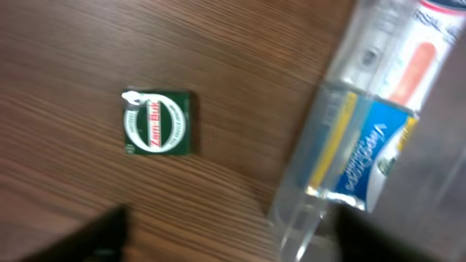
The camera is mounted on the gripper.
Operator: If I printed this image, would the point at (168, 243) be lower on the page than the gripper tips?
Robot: Yes.
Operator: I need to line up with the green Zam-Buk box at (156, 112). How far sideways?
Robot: From here, 7.1 cm left.
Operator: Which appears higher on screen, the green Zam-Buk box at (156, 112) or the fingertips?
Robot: In the photo, the green Zam-Buk box at (156, 112) appears higher than the fingertips.
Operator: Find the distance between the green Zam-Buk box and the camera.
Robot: Approximately 21.9 cm.
